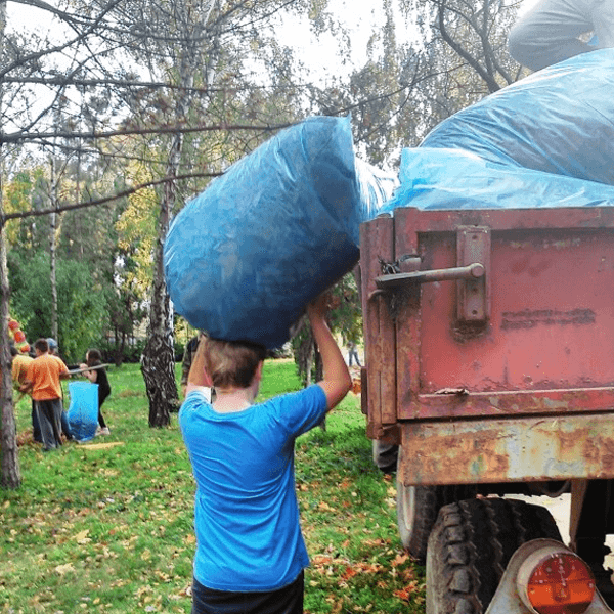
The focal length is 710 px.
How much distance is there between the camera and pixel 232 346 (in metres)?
2.57

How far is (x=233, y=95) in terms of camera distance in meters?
7.49

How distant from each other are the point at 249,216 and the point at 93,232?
30737mm

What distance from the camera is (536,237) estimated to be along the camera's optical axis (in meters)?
2.10

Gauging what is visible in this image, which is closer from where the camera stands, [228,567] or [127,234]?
[228,567]

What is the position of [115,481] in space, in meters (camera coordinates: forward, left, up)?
(8.59, 2.32, -2.11)

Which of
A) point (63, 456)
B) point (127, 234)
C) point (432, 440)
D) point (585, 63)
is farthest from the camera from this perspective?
point (127, 234)

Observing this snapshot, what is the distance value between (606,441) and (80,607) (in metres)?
4.00

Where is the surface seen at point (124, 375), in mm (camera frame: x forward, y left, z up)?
(26969, 6931, -2582)

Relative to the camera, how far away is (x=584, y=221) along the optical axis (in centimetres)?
206

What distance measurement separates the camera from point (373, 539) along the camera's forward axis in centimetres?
573

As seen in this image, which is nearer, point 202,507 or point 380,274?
point 380,274

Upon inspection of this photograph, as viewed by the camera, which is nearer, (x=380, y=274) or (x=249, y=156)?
(x=380, y=274)

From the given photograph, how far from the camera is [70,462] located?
9.86 meters

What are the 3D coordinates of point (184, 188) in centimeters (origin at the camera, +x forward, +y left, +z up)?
(959, 165, 160)

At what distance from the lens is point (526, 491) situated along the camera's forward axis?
3.70 meters

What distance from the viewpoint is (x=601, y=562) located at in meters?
3.34

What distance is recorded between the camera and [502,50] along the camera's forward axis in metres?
13.0

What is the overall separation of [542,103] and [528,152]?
23 centimetres

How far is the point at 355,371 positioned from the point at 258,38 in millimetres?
5195

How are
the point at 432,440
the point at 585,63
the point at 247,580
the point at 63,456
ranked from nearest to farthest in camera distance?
1. the point at 432,440
2. the point at 247,580
3. the point at 585,63
4. the point at 63,456

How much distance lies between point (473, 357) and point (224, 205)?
3.52 feet

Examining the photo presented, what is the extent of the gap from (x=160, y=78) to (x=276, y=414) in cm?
921
